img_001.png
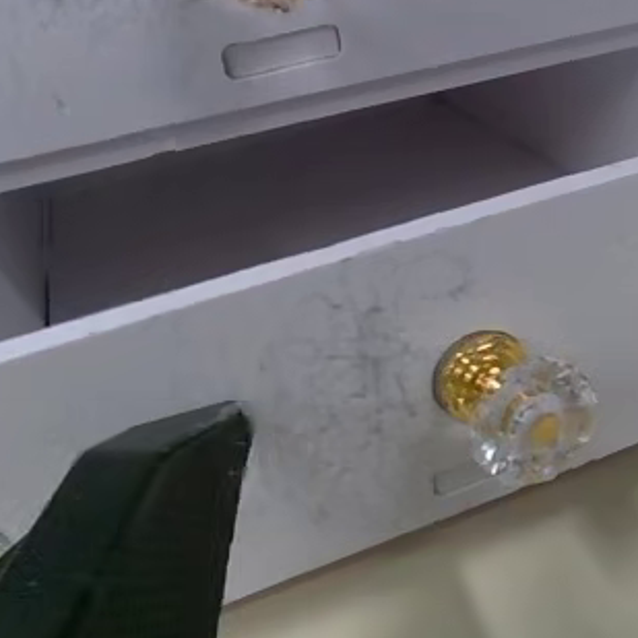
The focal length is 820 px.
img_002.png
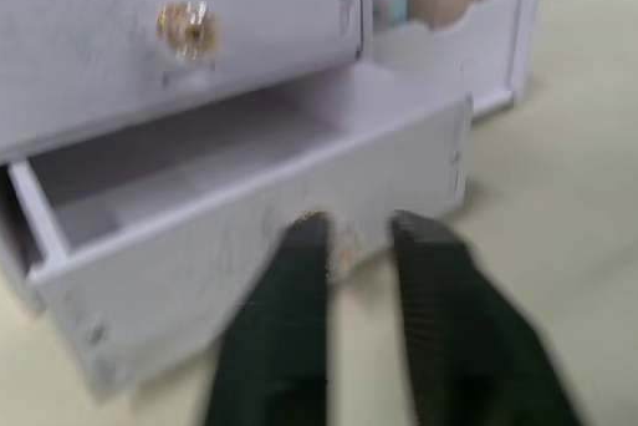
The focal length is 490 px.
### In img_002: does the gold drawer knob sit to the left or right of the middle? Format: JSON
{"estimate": "left"}

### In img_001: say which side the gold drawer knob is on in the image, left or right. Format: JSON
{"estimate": "right"}

